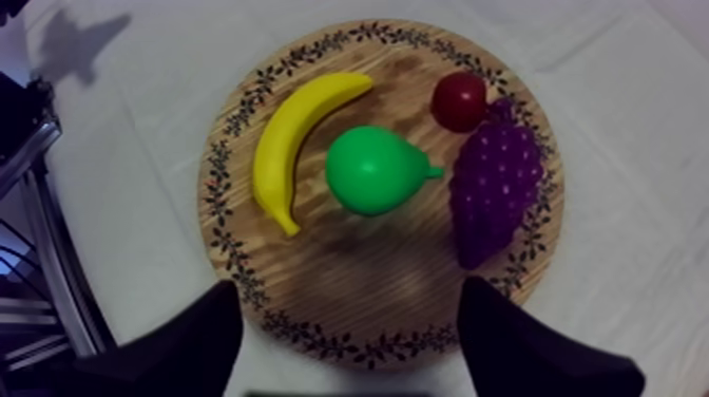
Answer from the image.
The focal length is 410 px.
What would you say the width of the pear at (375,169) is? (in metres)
0.065 metres
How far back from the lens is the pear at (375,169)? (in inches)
10.9 inches
